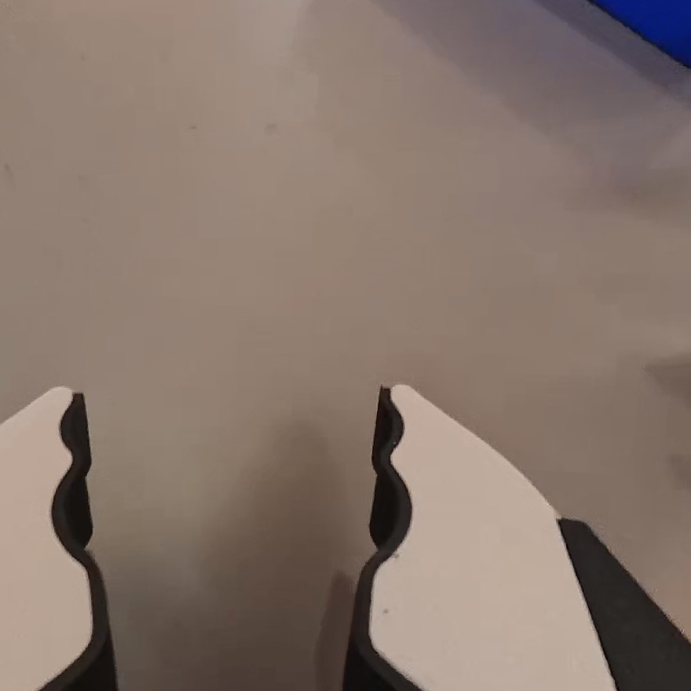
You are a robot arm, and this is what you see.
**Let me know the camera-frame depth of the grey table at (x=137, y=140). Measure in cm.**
25.4 cm, roughly.

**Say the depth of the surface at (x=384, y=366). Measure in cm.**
It's about 22.0 cm away.

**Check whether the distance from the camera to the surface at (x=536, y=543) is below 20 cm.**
yep

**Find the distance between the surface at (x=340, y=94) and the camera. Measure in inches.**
About 12.0 in from the camera.

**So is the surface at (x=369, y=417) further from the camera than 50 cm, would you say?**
nope

